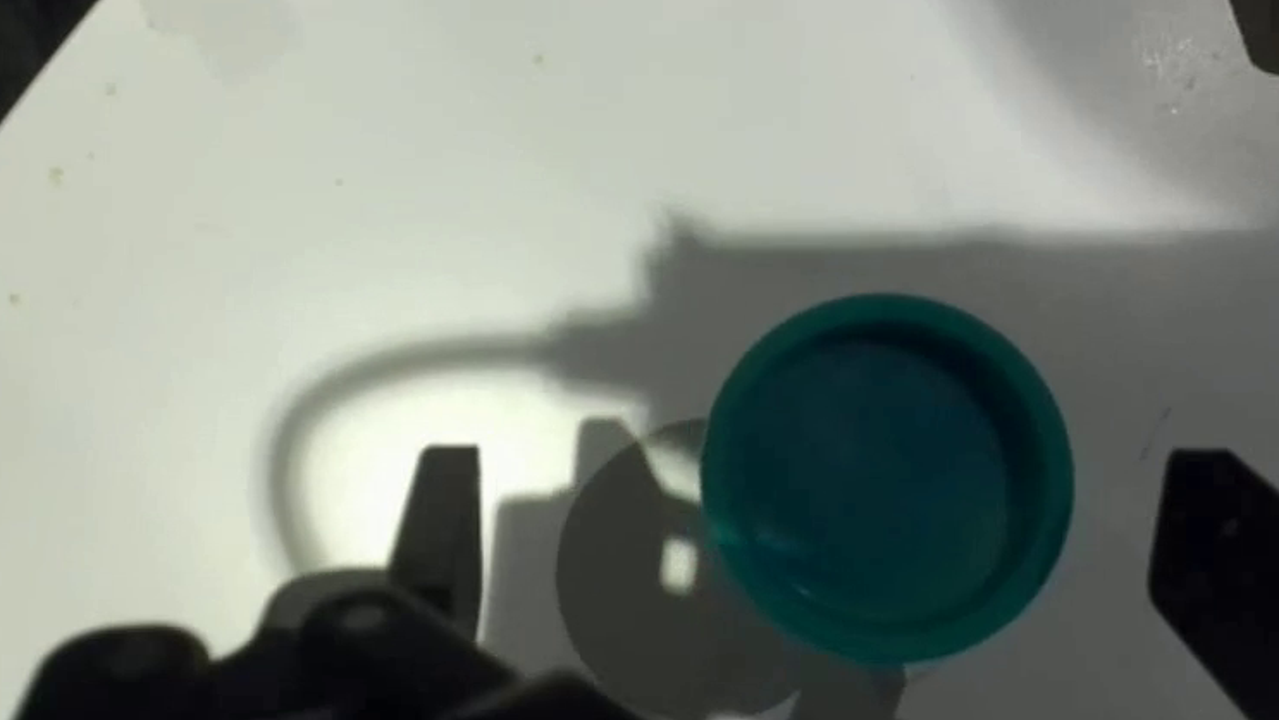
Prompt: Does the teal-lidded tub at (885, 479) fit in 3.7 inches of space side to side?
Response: yes

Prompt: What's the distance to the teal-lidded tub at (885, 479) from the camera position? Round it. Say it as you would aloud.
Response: seven inches

